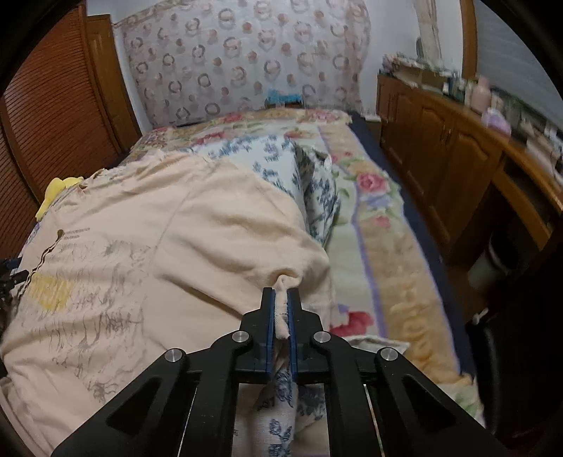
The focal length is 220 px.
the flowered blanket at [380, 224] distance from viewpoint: 52.8 cm
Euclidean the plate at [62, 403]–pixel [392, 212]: plate not found
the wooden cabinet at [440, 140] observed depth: 83.0 cm
